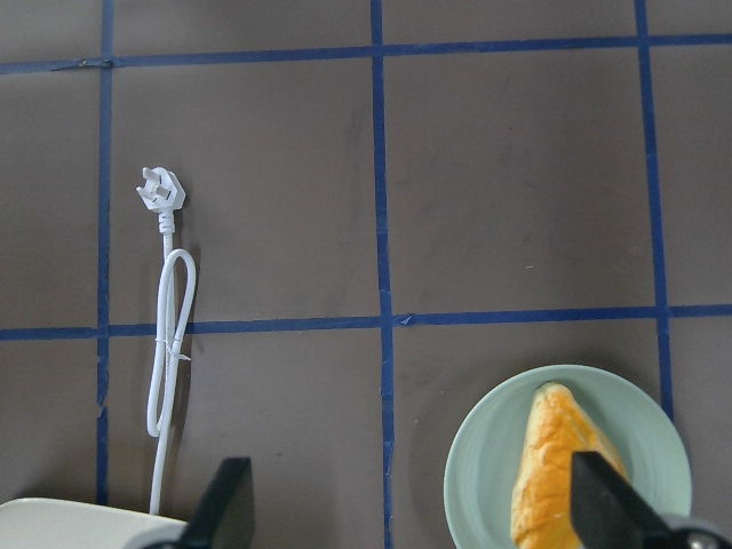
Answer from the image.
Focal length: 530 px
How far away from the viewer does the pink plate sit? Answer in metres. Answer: No pink plate in view, so I can't say.
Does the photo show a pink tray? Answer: no
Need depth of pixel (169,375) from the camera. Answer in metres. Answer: Estimated at 0.446 m.
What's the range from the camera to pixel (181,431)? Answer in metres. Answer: Looks like 0.452 m.
